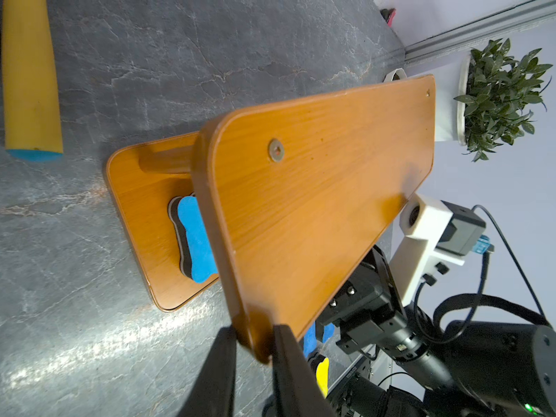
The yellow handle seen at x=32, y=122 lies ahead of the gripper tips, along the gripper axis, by 72 millimetres.
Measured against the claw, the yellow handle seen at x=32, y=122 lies left.
